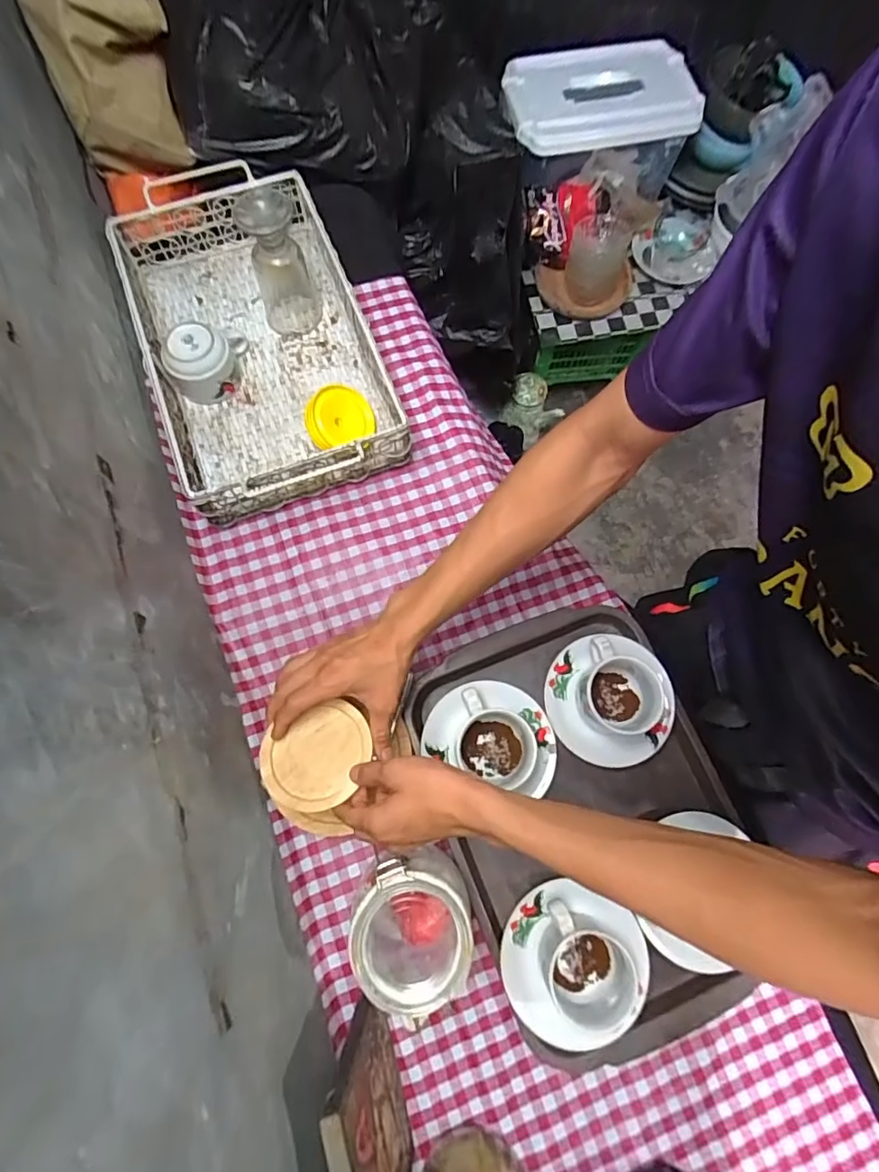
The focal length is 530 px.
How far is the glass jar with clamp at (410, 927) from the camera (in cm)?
48.5
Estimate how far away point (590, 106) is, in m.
1.043
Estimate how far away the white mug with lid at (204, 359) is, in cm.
64.2
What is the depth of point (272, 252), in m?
0.601
